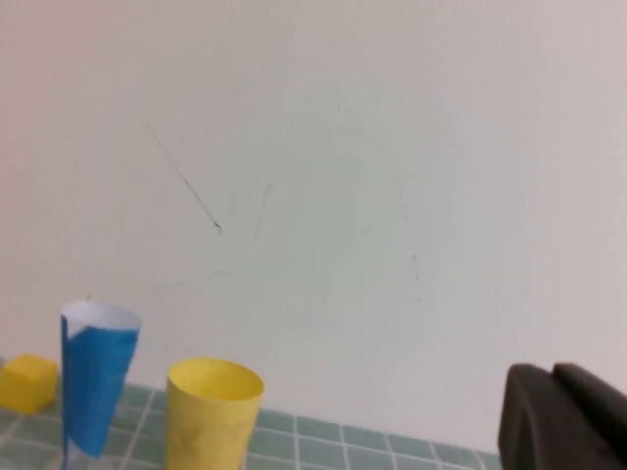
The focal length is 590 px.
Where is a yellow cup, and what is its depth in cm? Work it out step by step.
Pixel: (213, 414)
Edges: (166, 413), (258, 415)
Size in the image = √((258 − 166)² + (415 − 413)²) = 92 px
Real size ≈ 7.4 cm
Depth = focal length × real size / size in the image = 590 × 7.4 / 92 = 47.5 cm
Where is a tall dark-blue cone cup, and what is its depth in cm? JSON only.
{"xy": [94, 376], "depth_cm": 43.5}
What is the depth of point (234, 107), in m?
0.575
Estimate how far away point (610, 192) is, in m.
0.618
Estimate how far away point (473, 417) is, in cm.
66.6
